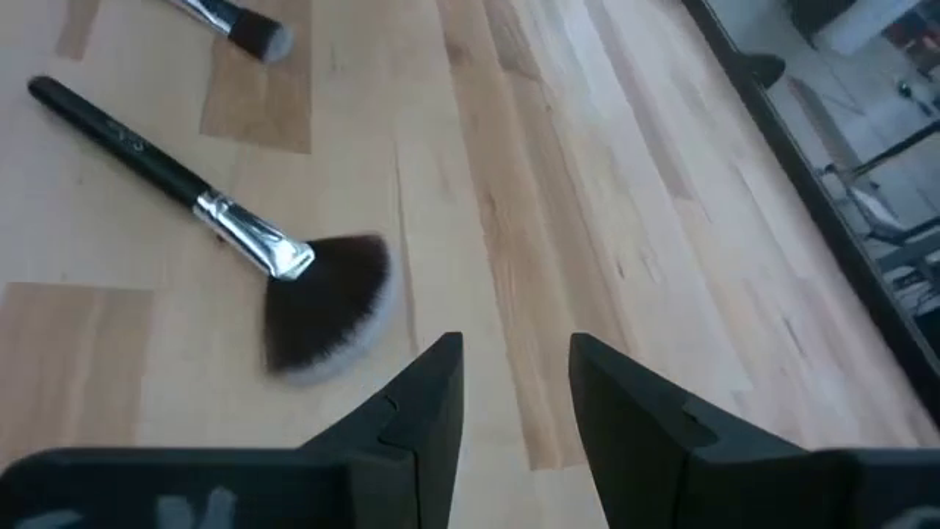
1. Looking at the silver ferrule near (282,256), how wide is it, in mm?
It's about 14 millimetres across.
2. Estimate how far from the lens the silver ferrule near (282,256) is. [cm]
The depth is 18 centimetres.
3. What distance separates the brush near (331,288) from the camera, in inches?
That's 7 inches.
